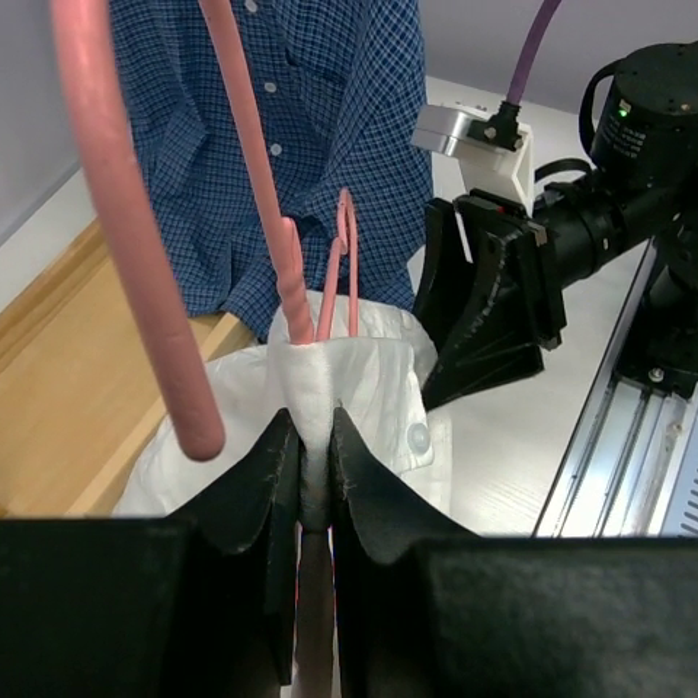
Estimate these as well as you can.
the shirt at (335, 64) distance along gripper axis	41 centimeters.
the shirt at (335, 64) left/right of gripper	Right.
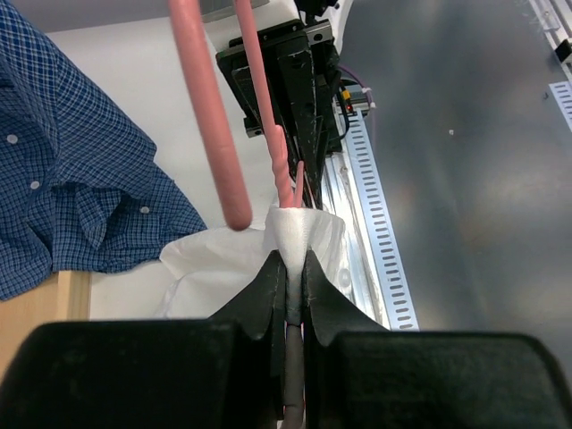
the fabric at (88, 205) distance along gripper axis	23 centimeters.
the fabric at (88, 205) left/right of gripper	Left.
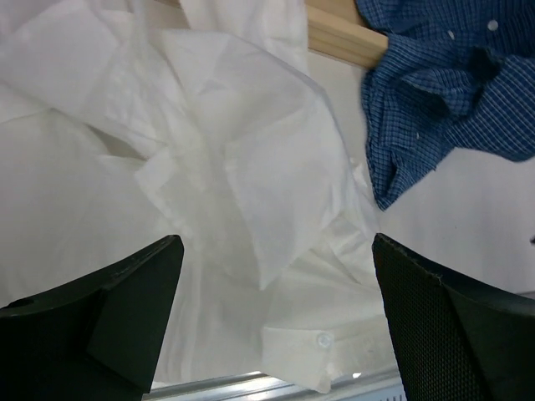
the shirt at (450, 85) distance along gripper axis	29 centimeters.
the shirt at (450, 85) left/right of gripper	Right.
